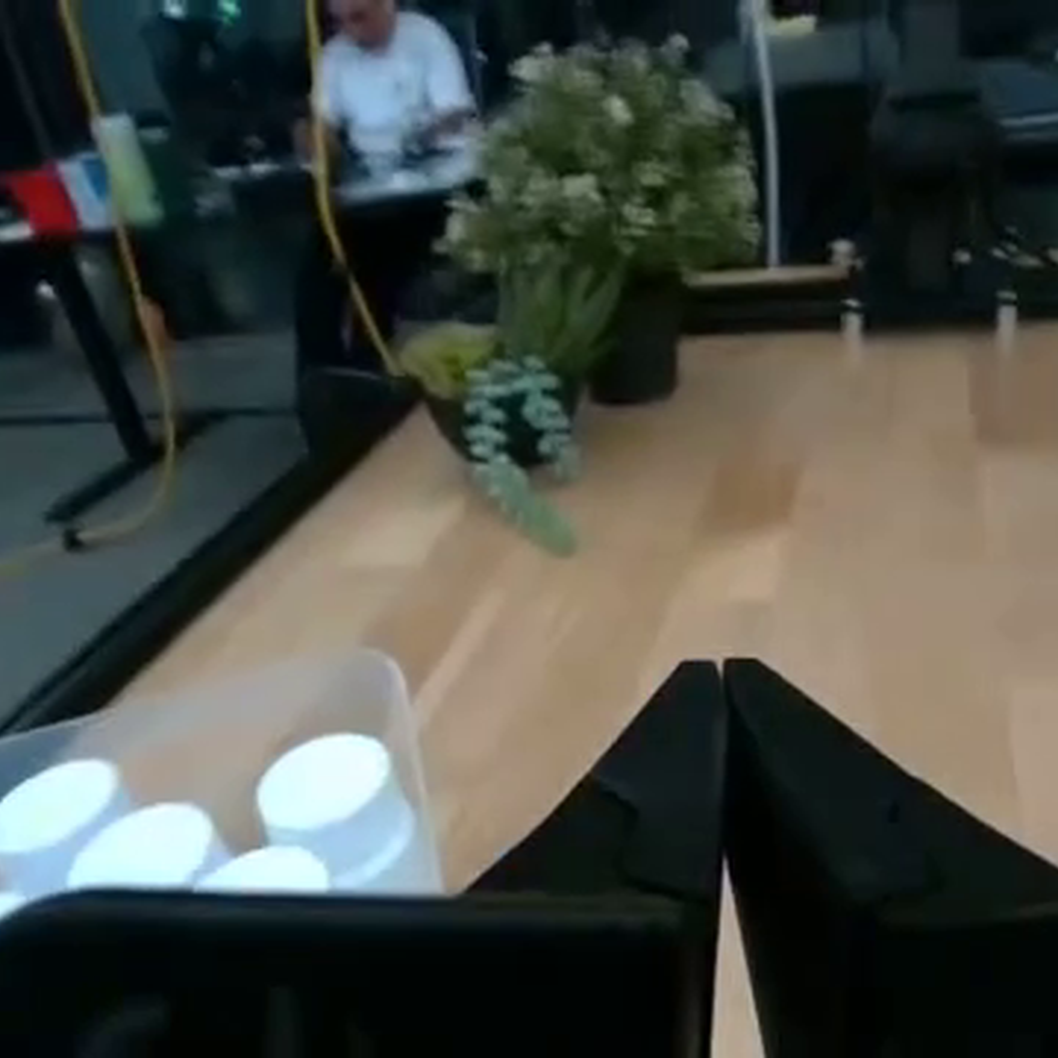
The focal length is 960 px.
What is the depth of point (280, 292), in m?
3.710
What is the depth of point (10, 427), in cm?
348.7
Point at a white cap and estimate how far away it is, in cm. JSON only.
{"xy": [154, 850], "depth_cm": 24.3}
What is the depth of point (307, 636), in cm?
45.6
